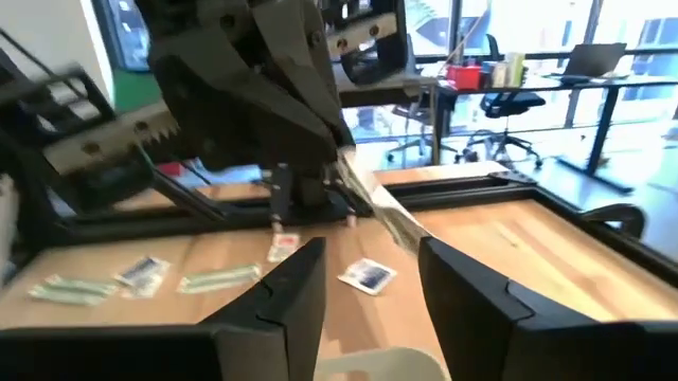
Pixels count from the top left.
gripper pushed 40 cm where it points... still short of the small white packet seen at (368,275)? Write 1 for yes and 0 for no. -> 0
